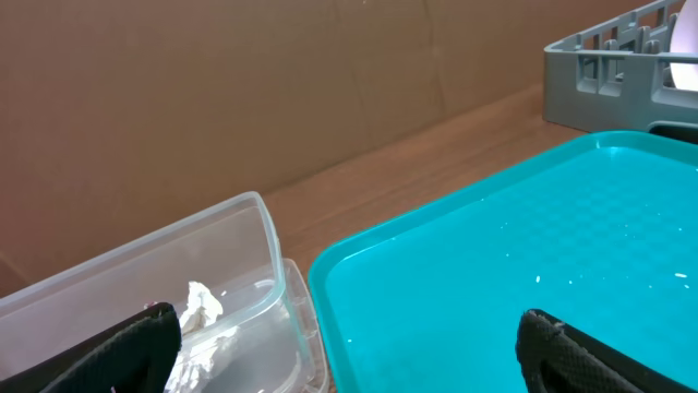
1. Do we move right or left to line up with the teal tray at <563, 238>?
Confirmed: right.
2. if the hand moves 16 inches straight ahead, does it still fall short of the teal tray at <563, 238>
No.
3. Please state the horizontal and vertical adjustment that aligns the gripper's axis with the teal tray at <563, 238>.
It's 7.7 inches to the right and 4.1 inches down.
